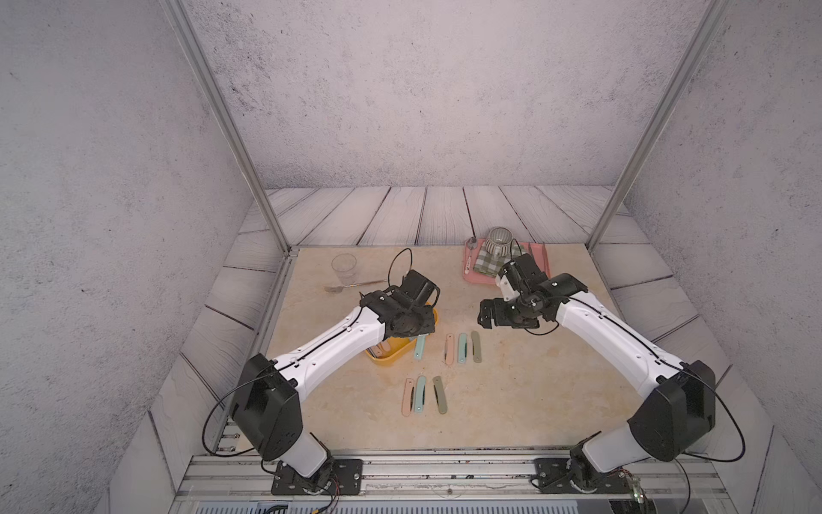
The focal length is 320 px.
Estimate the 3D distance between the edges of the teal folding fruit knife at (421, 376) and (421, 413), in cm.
9.3
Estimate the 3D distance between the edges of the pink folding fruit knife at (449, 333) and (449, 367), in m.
0.098
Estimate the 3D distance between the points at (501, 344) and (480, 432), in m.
0.262
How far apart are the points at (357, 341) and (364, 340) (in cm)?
1.9
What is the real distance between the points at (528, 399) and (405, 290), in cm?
49.8
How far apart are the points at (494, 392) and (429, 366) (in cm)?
19.0
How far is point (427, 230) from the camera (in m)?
1.220
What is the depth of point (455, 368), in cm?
92.5
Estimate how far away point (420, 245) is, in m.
1.276
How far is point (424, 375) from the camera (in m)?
0.906
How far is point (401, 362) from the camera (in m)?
0.938
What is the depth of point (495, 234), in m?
1.205
